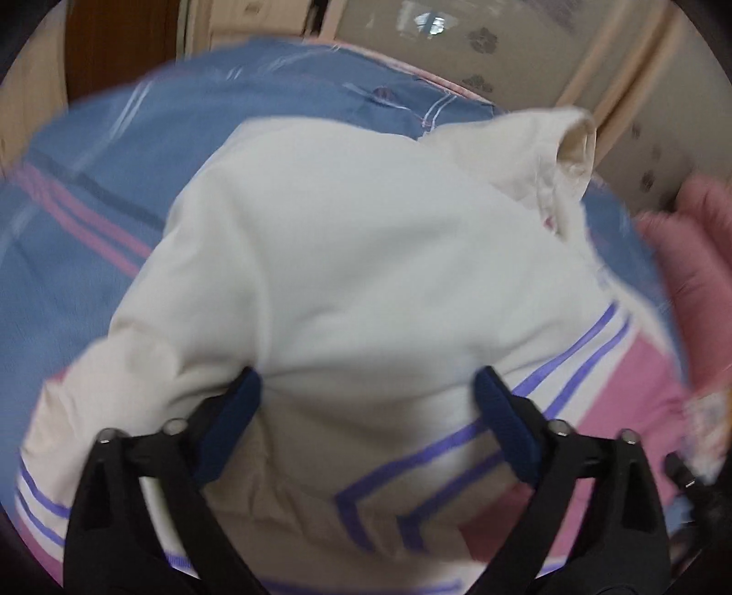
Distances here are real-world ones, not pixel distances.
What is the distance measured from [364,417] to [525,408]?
59 mm

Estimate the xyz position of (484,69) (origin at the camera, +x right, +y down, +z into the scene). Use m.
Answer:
(0.360, -0.679, 0.596)

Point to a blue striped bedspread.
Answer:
(92, 229)

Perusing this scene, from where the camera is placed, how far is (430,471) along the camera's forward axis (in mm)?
93

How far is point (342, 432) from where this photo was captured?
101mm

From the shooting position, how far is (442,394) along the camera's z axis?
0.11m

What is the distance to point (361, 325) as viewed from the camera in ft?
0.33

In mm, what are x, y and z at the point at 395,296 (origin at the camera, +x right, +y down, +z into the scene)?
(11, 1, 104)

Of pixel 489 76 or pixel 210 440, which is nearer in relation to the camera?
pixel 210 440

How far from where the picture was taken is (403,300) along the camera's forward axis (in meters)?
0.10

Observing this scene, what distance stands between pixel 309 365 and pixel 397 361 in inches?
1.27

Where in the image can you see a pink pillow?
[696,275]

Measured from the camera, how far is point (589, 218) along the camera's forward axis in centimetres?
38.1

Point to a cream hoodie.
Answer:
(366, 256)

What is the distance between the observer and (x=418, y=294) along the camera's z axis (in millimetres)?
105

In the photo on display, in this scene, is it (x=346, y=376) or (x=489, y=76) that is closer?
(x=346, y=376)

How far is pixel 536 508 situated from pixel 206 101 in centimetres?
33.1

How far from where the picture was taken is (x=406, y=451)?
0.320 feet

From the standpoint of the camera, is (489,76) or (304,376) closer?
(304,376)

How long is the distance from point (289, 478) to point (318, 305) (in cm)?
7.1
